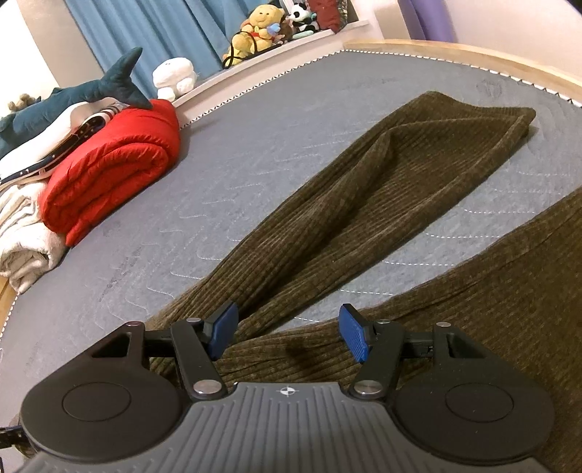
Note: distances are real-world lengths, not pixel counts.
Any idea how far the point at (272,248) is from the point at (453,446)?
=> 23.1 centimeters.
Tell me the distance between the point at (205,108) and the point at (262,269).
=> 118.3 centimeters.
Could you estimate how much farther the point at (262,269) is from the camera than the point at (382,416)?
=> 20.4 centimeters.
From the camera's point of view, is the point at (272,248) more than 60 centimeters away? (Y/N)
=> N.
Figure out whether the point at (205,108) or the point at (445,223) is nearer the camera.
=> The point at (445,223).
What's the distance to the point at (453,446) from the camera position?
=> 3.4 centimeters.
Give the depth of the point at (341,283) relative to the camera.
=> 24.7 centimeters.
